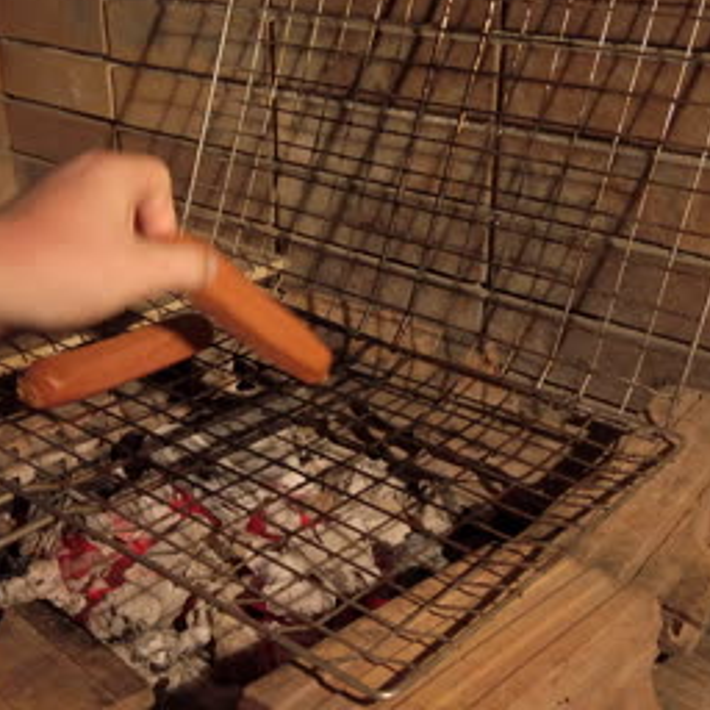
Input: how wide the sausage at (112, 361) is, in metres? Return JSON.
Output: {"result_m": 0.025}
